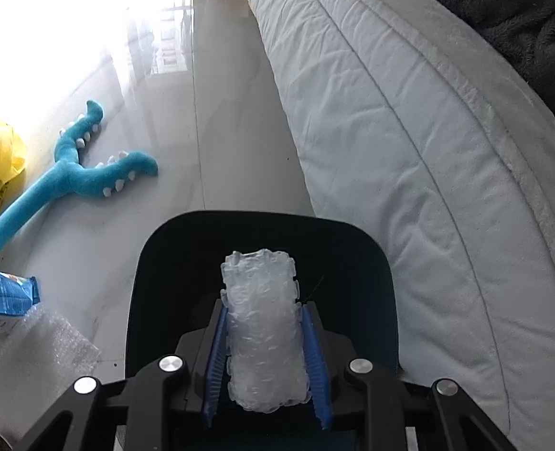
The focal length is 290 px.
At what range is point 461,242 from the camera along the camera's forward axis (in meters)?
0.175

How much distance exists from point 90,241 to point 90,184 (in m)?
0.110

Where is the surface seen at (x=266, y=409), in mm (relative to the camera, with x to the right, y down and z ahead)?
(-4, 74, 102)

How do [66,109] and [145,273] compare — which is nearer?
[145,273]

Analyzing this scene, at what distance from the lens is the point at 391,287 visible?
0.805 ft

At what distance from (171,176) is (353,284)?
0.432m

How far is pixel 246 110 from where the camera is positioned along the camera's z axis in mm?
668

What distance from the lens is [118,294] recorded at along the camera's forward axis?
0.447 meters

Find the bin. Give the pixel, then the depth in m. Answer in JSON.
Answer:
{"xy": [153, 282], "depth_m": 0.215}

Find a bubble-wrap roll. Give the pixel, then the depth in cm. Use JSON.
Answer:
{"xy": [262, 325], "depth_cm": 11.3}

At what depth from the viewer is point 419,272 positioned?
0.683ft

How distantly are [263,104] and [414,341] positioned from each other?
0.637m

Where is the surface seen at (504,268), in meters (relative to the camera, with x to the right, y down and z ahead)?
(0.145, 0.026, 0.144)

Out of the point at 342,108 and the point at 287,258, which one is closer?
the point at 287,258

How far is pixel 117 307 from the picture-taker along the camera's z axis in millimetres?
438

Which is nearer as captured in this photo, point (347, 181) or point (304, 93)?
point (347, 181)

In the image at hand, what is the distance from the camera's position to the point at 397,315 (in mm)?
236

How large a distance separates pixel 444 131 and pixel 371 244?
121mm

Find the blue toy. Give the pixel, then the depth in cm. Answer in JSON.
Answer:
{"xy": [76, 186], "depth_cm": 47.2}

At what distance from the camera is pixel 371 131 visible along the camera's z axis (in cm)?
24.3
